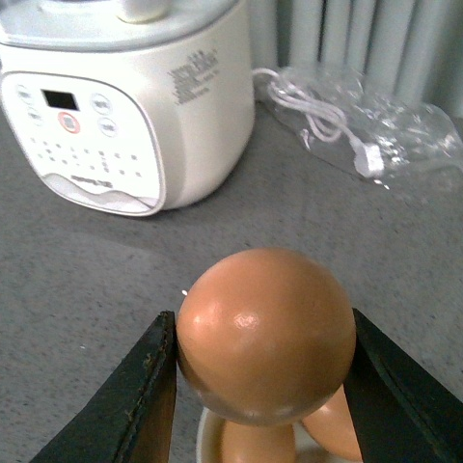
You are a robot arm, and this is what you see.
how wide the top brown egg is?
approximately 1.5 in

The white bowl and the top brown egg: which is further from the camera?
the white bowl

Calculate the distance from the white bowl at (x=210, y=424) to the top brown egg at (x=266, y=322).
approximately 5.9 in

